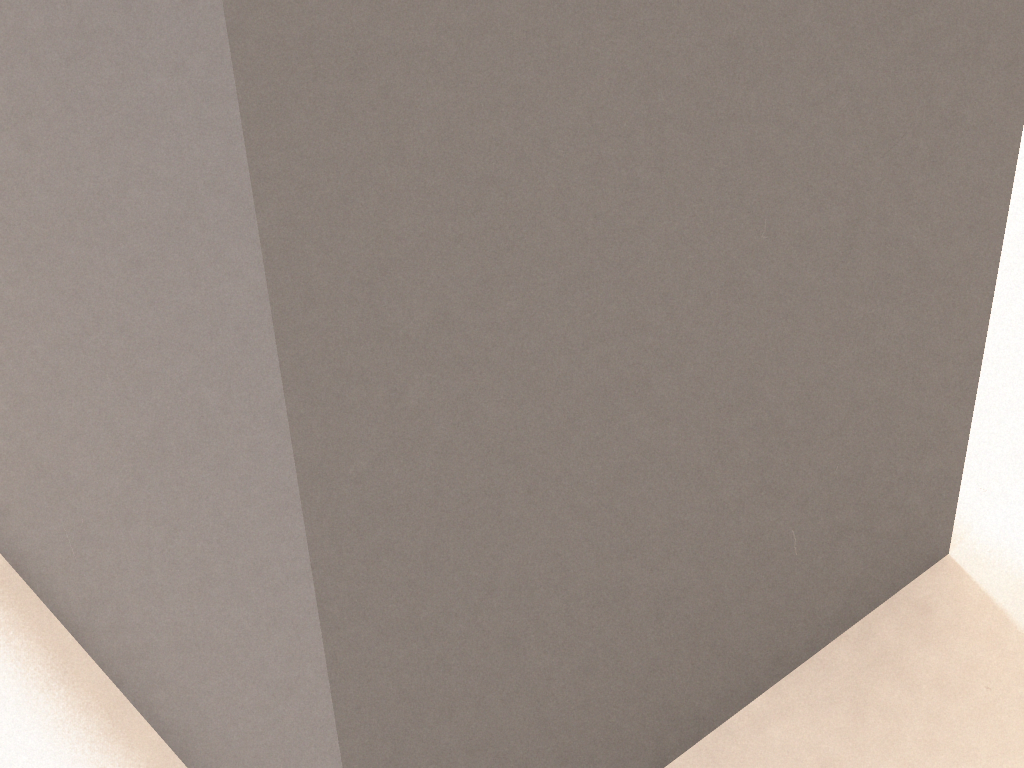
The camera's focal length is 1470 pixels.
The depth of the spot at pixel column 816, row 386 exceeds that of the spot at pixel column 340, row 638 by 71 mm.
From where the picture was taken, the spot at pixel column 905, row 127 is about 307 mm away.
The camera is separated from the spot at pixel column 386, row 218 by 223 mm.
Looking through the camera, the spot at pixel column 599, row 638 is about 312 mm away.
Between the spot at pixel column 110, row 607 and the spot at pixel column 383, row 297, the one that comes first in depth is the spot at pixel column 383, row 297.
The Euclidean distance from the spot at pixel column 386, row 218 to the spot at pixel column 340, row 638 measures 78 mm.
